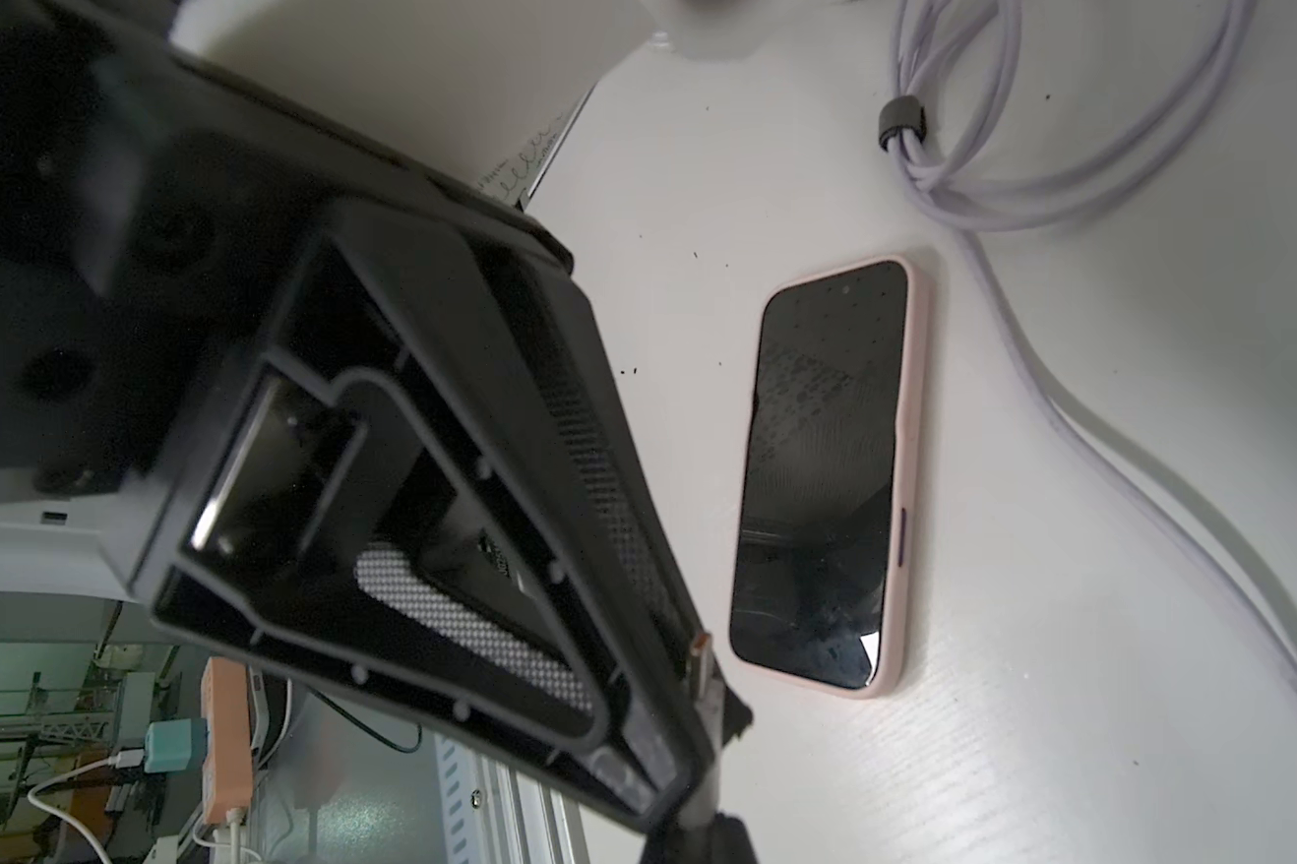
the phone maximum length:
15.5 centimetres
